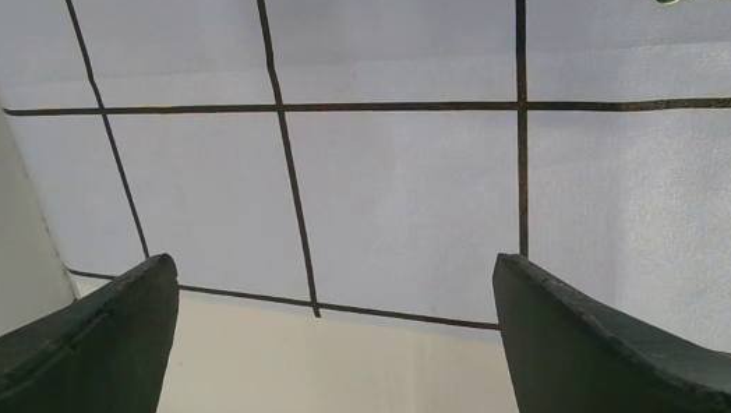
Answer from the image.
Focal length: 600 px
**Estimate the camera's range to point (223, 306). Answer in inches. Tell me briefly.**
Maybe 10.5 inches.

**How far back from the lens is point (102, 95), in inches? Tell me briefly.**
Somewhere near 9.3 inches.

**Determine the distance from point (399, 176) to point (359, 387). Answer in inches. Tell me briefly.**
4.1 inches

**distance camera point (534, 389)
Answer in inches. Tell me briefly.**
4.8 inches.

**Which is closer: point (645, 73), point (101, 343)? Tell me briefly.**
Point (101, 343), it seems.

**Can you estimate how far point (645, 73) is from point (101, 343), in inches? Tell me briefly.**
Around 5.9 inches, point to point.

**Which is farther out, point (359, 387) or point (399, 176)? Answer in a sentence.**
That would be point (359, 387).

